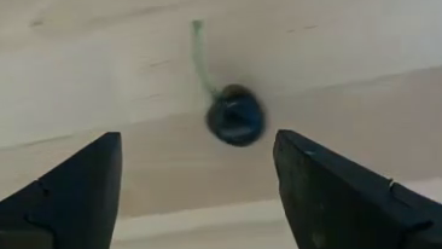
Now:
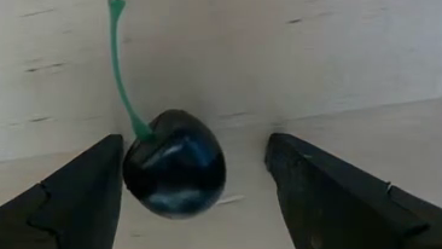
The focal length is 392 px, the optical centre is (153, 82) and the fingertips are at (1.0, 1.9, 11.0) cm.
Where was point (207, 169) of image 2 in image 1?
[254, 120]
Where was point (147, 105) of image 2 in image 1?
[220, 80]
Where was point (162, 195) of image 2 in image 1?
[227, 132]
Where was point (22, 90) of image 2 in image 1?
[142, 79]
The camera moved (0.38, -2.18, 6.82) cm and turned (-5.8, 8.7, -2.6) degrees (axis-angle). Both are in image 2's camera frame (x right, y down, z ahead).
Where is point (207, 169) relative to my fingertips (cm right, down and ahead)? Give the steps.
Same point in image 1: (254, 120)
Lens distortion: small
With the camera's turn undone = (254, 120) rotated by (5.8, -8.7, 2.6) degrees = (191, 83)
Shift in y = 83 − 169 = -86 px
Pixels from centre = 83 − 82 = 1 px
Depth = (focal length × move down − pixels from centre × move ahead) / shift = (392 × (-2.18) − 1 × 6.82) / (-86) = (-854.56 − 6.82) / (-86) = -861.38 / (-86) = 10.0 cm
Right of the camera = (x − centre x) × depth / focal length = (207 − 153) × 10.0 / 392 = 1.4 cm
Down from the camera = (y − centre y) × depth / focal length = (169 − 82) × 10.0 / 392 = 2.2 cm
Offset = (right, down, depth) − fingertips = (1.4, 2.2, 10.0) − (1.0, 1.9, 11.0) = (0.4, 0.3, -1.0) cm
Would closing now pinch that exact spot? yes
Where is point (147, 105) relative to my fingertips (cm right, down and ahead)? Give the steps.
Same point in image 1: (220, 80)
Lens distortion: small
With the camera's turn undone = (220, 80) rotated by (5.8, -8.7, 2.6) degrees = (161, 42)
Shift in y = 42 − 105 = -63 px
Pixels from centre = 42 − 82 = -40 px
Depth = (focal length × move down − pixels from centre × move ahead) / shift = (392 × (-2.18) − (-40) × 6.82) / (-63) = (-854.56 − (-272.8)) / (-63) = -581.76 / (-63) = 9.2 cm
Right of the camera = (x − centre x) × depth / focal length = (147 − 153) × 9.2 / 392 = -0.1 cm
Down from the camera = (y − centre y) × depth / focal length = (105 − 82) × 9.2 / 392 = 0.5 cm
Offset = (right, down, depth) − fingertips = (-0.1, 0.5, 9.2) − (1.0, 1.9, 11.0) = (-1.1, -1.4, -1.8) cm
Would closing now pinch that exact spot? no
